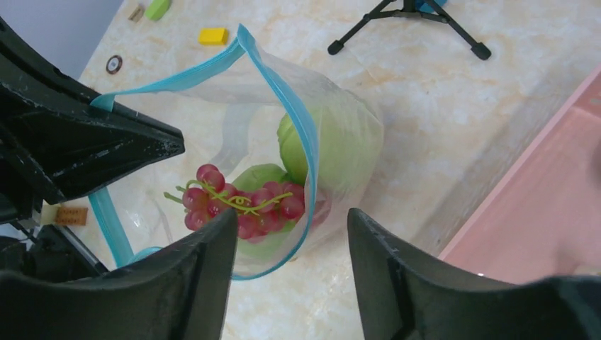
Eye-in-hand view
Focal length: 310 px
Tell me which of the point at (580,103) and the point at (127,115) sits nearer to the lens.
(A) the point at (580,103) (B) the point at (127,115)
B
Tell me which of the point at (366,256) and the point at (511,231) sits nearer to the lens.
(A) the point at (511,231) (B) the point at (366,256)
B
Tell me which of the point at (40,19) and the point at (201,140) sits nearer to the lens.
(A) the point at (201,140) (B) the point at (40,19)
A
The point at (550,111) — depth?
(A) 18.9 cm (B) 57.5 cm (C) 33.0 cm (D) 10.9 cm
C
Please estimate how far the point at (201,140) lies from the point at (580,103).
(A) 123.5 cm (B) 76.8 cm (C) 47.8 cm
C
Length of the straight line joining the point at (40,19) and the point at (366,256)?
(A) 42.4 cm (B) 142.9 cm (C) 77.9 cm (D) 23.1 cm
C
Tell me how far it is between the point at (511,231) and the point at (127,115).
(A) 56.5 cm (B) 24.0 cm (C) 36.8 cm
C
